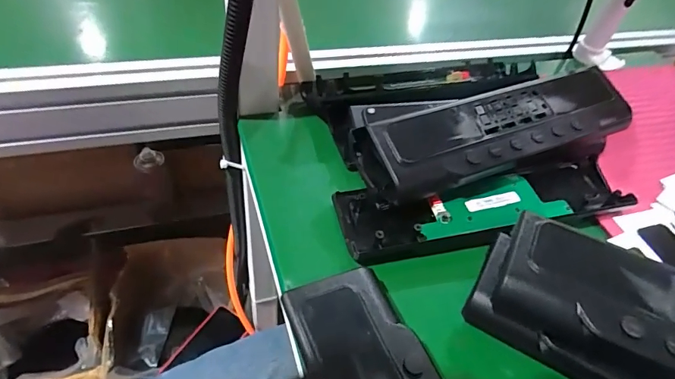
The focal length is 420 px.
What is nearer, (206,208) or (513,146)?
(513,146)

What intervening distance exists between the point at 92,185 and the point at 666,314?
3.645 ft

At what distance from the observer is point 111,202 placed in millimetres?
1057

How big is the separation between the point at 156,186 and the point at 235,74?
0.76m

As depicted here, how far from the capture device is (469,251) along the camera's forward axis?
0.34 metres

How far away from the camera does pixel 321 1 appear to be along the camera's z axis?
1.28 m

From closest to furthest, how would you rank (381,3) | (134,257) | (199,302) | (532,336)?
(532,336)
(134,257)
(199,302)
(381,3)

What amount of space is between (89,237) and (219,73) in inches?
30.21

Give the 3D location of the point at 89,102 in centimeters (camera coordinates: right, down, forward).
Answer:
(-25.3, -8.9, 43.3)

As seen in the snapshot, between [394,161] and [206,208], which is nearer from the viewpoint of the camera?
[394,161]

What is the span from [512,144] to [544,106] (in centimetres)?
5.5

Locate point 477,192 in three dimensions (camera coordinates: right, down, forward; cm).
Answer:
(11.9, 0.3, 36.0)

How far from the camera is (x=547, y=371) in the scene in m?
0.28

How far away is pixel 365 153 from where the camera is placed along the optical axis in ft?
1.14

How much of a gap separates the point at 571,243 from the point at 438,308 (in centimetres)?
9.7

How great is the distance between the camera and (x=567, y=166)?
0.39 meters

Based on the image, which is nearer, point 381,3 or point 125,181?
point 125,181

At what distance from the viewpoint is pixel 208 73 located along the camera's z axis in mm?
458

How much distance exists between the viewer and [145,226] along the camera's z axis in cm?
105.6

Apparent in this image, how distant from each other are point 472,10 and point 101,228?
1.25m

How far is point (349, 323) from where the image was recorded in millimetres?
250

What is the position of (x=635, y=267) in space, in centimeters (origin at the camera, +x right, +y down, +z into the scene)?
(17.4, 4.6, 24.7)

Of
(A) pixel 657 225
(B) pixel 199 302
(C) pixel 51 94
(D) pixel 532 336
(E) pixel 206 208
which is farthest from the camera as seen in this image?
(E) pixel 206 208
